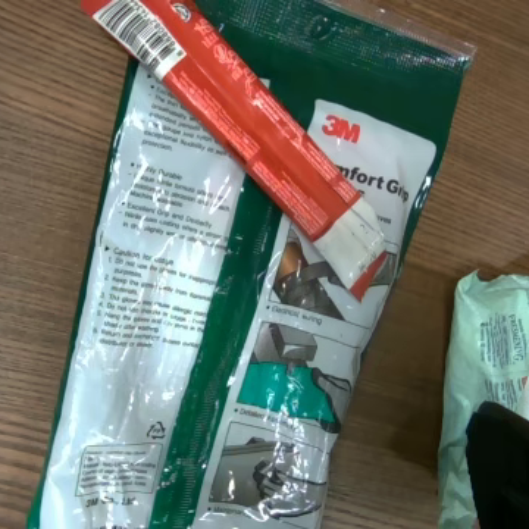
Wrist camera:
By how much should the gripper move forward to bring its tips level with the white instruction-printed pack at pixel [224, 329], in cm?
Roughly 9.7 centimetres.
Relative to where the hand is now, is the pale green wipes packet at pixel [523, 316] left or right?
Right.
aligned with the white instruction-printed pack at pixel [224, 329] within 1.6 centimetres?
No.
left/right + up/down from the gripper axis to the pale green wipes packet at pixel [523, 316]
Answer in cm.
13.3 centimetres to the right, 3.9 centimetres down.
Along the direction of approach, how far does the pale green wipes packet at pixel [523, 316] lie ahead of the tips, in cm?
Roughly 10.5 centimetres.
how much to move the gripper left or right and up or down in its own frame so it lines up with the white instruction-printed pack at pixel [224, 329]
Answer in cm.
0.2 centimetres to the right, 4.0 centimetres down.
